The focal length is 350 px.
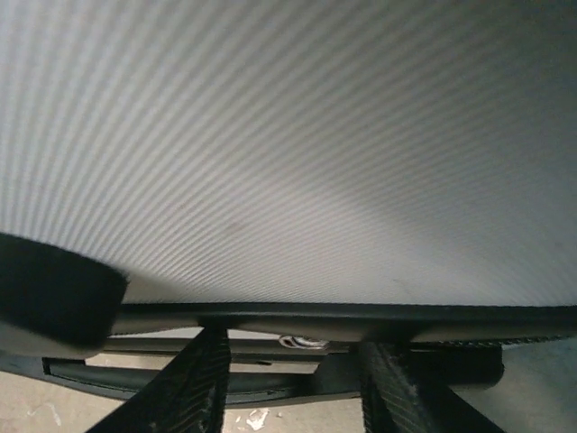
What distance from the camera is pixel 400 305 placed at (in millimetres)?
69

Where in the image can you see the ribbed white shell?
[288,135]

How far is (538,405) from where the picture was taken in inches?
5.81

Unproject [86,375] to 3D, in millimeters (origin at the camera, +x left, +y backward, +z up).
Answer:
(78, -135, -62)

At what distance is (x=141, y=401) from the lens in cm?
5.6

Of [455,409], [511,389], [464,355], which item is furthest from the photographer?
[511,389]

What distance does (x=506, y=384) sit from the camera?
15.4 cm

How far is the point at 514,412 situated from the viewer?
0.149 meters

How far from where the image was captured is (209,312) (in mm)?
74

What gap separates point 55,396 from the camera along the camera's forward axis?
22.1 cm

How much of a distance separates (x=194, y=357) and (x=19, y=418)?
236 millimetres

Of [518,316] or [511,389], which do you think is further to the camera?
[511,389]

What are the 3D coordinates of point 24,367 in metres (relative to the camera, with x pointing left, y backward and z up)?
(0.105, -0.139, -0.061)

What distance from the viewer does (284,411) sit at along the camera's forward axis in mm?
176

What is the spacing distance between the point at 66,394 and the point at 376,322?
9.26 inches

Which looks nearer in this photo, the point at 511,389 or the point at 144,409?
the point at 144,409
